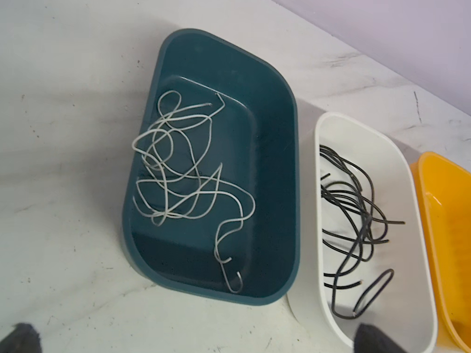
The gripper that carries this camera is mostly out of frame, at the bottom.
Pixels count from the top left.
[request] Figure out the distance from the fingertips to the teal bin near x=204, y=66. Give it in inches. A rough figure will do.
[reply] 12 inches
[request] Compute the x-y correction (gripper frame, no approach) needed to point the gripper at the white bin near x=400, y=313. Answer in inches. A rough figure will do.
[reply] right 9 inches and down 9 inches
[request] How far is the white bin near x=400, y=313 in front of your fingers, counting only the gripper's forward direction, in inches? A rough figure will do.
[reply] 7 inches
